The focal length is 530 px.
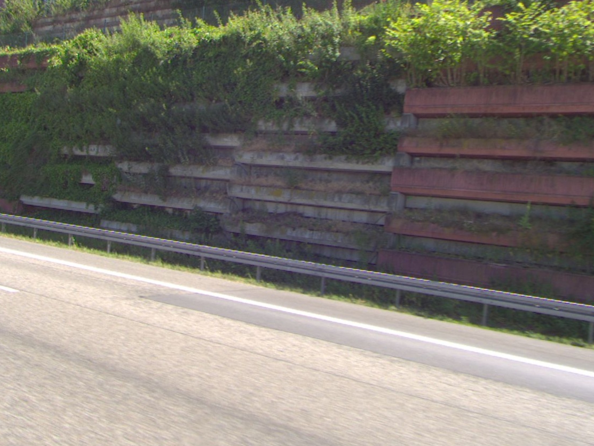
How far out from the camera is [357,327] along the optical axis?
373 inches

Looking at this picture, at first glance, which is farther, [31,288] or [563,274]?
[563,274]

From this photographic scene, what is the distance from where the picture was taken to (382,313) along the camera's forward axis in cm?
1181

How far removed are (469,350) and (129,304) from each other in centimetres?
576

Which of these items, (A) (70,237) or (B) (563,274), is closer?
(B) (563,274)

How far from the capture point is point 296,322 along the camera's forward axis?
29.6ft

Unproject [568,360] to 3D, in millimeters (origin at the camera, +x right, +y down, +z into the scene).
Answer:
(4369, 2157, 9015)

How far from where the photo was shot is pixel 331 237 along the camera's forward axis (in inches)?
677

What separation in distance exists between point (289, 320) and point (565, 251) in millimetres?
8881

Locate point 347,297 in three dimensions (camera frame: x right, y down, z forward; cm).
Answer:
(139, 204, 1517)

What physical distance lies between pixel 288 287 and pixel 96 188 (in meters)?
11.5

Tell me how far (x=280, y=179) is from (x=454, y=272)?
664 cm

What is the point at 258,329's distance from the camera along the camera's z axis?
26.3 ft

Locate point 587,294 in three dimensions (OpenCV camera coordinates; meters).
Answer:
(7.26, 1.74, 14.05)

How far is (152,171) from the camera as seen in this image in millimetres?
20668

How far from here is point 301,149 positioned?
18311mm

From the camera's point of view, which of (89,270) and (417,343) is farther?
(89,270)

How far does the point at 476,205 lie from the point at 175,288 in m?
9.66

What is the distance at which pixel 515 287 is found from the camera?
14546mm

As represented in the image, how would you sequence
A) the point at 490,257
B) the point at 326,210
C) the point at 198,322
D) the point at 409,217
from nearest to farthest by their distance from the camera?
1. the point at 198,322
2. the point at 490,257
3. the point at 409,217
4. the point at 326,210

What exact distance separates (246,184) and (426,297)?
7.45m

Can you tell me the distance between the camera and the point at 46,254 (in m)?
14.9

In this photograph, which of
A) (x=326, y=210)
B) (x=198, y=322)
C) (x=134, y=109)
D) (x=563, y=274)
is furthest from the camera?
(x=134, y=109)
